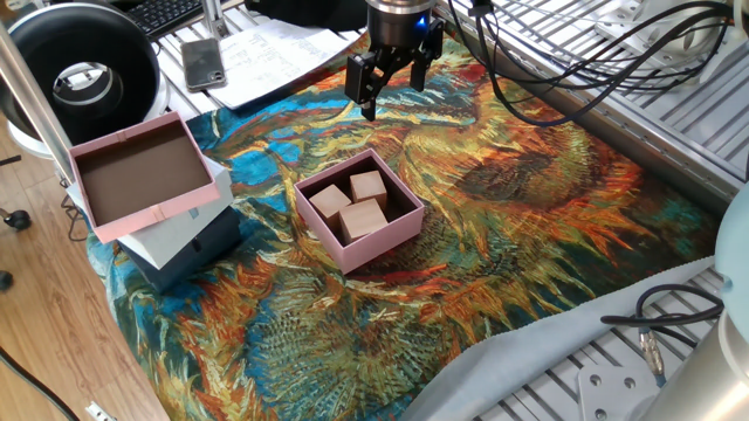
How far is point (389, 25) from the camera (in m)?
0.611
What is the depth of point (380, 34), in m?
0.626
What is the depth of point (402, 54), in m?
0.674
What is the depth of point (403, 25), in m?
0.609
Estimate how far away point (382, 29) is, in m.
0.620
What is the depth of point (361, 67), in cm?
63.5
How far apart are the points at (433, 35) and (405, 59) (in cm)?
4.9
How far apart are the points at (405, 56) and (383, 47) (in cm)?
4.7
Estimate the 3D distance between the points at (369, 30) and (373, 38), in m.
0.011
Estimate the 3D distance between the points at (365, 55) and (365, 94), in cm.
5.3
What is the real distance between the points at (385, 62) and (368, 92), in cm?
4.4
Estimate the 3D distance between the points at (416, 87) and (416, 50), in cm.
8.9
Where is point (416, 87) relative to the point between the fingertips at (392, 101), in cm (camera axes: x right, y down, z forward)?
3.3, -2.3, 1.5
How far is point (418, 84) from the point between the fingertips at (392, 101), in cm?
4.4
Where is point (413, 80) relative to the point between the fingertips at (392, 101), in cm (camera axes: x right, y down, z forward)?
3.0, -3.2, 1.1
